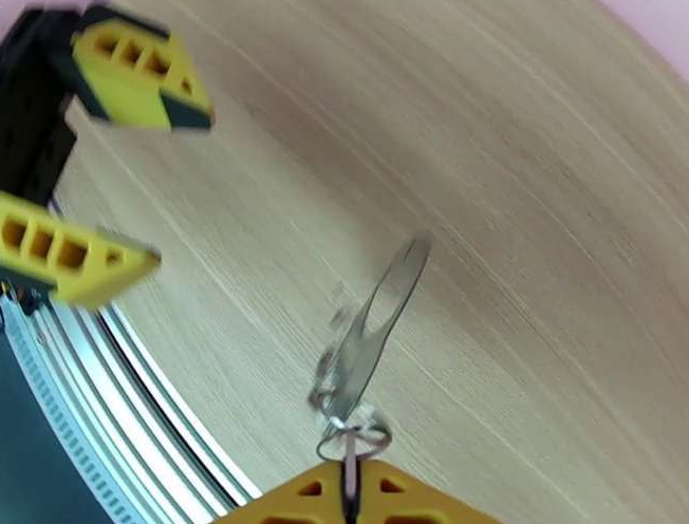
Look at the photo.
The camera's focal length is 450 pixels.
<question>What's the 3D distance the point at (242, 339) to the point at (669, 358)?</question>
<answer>around 426 mm</answer>
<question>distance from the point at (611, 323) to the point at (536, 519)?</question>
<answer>around 199 mm</answer>
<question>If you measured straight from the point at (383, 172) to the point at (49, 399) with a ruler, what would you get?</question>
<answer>around 429 mm</answer>
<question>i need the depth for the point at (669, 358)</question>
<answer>around 349 mm</answer>
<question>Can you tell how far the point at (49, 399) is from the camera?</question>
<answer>around 382 mm</answer>
